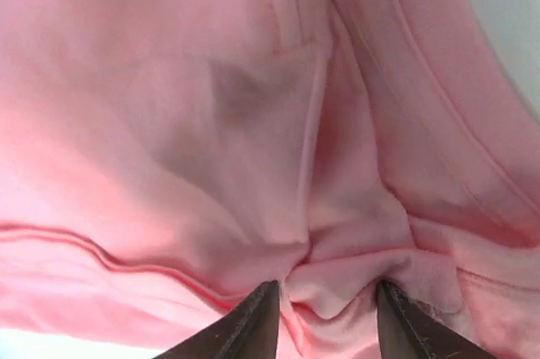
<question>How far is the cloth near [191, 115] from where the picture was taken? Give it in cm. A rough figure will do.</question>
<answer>13 cm</answer>
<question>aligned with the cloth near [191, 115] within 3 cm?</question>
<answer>no</answer>
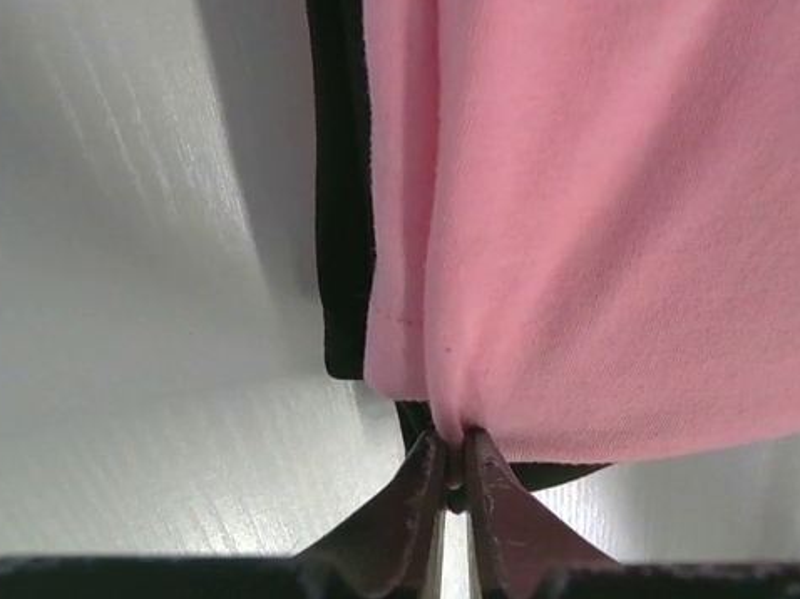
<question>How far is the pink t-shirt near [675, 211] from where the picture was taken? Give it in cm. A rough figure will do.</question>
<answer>16 cm</answer>
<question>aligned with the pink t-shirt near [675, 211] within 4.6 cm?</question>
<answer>no</answer>
